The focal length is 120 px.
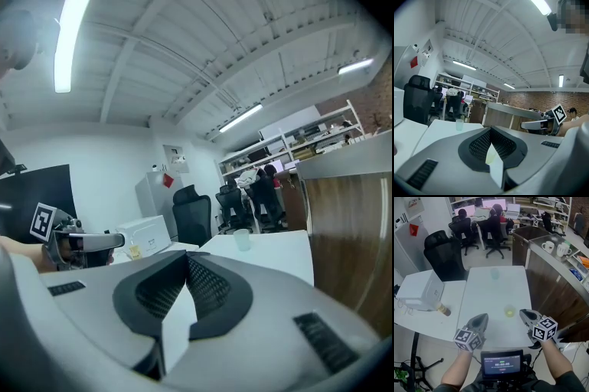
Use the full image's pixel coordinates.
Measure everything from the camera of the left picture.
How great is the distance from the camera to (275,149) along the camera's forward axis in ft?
11.044

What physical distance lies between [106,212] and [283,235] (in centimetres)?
187.9

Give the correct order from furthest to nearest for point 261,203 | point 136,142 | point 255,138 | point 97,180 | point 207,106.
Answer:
1. point 255,138
2. point 207,106
3. point 136,142
4. point 261,203
5. point 97,180

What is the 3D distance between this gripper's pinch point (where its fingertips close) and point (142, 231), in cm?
72.1

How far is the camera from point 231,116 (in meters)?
2.846

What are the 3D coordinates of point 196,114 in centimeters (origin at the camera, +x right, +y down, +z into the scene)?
(3.8, -195.7, 241.9)

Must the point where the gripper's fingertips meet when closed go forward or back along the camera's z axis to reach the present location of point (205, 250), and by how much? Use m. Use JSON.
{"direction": "forward", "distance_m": 0.569}

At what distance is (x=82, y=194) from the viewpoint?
112.7cm

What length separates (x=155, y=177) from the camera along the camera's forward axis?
4.403ft

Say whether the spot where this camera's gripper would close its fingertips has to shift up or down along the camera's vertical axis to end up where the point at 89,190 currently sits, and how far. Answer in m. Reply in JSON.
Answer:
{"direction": "up", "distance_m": 0.114}

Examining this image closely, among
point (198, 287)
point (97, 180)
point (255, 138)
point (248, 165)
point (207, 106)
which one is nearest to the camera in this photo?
point (198, 287)

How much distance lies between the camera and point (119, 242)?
185 mm

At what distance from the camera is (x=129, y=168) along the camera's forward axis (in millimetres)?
1668

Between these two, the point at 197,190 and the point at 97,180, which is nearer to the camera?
the point at 97,180

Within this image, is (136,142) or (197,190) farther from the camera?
(197,190)

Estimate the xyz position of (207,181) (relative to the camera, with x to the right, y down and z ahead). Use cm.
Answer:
(31.8, -39.7, 304.4)

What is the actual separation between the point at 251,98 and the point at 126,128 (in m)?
2.905

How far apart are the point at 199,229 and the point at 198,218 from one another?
0.356ft

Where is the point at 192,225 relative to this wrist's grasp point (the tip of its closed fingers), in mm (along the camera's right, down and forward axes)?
(-26, 262, 1093)

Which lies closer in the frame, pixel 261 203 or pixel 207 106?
pixel 261 203

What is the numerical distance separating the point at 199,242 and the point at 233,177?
2.889 m

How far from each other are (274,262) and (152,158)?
7.195ft

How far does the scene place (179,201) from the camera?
1.302m

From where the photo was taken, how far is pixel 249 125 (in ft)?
10.352

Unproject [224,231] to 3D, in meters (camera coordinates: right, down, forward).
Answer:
(0.701, 0.843, 2.709)

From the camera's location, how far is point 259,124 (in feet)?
9.755

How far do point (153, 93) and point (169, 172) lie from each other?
1.479 m
